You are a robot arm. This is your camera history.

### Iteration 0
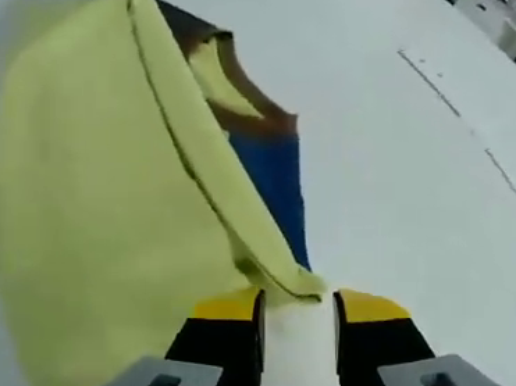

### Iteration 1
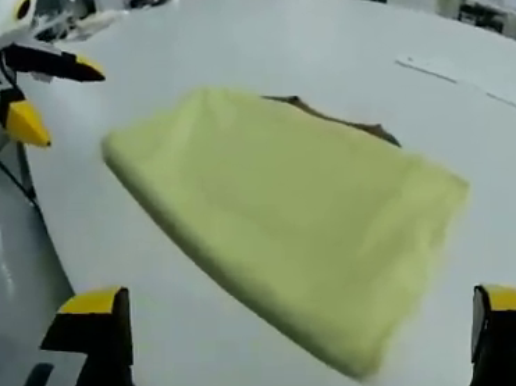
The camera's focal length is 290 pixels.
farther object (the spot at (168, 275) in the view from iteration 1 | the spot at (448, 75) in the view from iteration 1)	spot at (448, 75) in the view from iteration 1
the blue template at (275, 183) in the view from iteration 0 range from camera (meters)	0.185
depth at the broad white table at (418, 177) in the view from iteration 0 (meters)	0.225
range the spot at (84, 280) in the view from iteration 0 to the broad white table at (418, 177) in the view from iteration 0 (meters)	0.254
